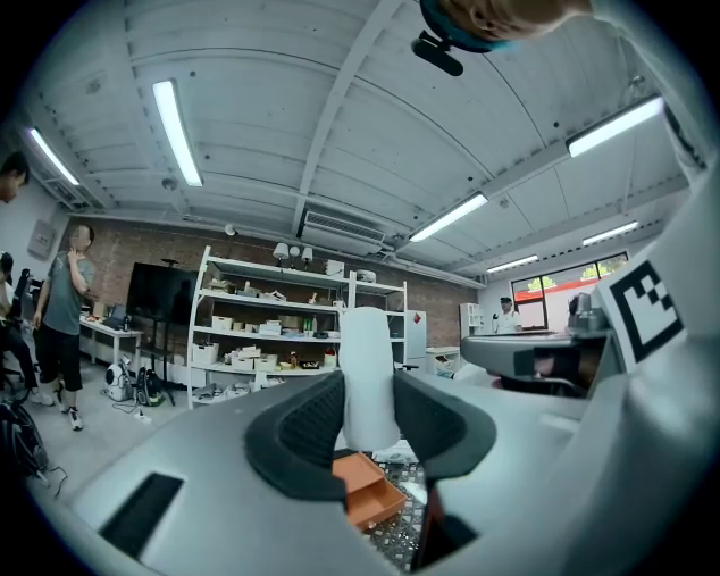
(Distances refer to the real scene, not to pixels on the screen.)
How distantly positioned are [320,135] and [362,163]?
23.51 inches

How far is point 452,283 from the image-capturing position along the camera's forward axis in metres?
4.637

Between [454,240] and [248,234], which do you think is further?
[454,240]

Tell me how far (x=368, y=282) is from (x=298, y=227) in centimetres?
148.4

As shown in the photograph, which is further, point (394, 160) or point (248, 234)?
point (248, 234)

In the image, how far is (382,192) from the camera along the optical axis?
2105 millimetres

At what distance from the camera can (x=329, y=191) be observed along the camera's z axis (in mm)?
2128

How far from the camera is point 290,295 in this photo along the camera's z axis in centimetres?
271.1

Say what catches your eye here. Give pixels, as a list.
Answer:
- orange box (363, 490)

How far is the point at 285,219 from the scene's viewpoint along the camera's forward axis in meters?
2.757

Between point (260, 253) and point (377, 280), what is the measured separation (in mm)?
2271

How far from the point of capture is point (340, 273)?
252.8cm

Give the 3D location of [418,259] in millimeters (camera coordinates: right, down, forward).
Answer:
(1470, -718, 4143)

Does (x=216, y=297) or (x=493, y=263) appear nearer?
(x=216, y=297)

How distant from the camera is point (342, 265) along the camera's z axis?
2.557 metres

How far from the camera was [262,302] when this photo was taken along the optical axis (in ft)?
6.524

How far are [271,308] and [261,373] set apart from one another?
106.2 cm

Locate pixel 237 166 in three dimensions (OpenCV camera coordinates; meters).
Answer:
(-1.518, -1.499, 1.599)
